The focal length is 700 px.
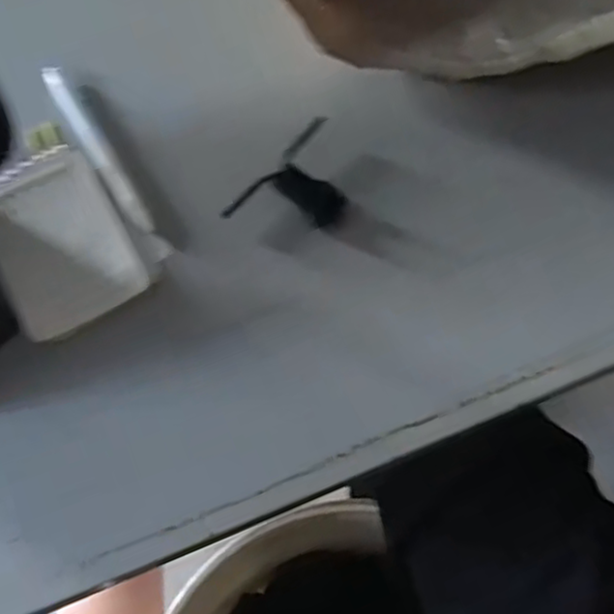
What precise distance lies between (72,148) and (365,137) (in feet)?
0.57

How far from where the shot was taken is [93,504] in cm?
34.2

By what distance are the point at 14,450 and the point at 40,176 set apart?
158 mm

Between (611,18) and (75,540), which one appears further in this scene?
(611,18)

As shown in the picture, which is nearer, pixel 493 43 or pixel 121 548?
pixel 121 548

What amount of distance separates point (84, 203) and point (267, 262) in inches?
4.36

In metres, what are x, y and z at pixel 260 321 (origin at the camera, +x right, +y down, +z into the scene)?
(-0.025, 0.008, 0.375)

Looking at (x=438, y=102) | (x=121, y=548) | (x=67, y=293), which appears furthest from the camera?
(x=438, y=102)

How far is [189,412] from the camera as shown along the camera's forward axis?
358 millimetres

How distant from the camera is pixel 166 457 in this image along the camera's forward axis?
0.35 metres

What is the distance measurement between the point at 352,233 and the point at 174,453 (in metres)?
0.15

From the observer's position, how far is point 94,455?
35.0cm

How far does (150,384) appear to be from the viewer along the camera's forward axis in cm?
36.3

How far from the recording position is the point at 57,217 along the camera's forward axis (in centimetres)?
39.4

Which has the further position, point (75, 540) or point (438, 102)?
point (438, 102)

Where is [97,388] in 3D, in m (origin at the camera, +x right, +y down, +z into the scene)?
(-0.108, 0.042, 0.361)

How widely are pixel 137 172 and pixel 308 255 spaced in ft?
0.37

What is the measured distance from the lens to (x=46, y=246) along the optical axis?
0.39 m

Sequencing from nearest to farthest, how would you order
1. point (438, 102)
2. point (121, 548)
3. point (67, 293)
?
point (121, 548) < point (67, 293) < point (438, 102)

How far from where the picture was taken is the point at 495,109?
441 millimetres

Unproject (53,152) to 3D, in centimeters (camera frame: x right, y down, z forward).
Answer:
(-15.0, -9.2, 41.3)

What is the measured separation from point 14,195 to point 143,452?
16.8 centimetres

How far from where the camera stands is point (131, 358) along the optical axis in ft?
1.20
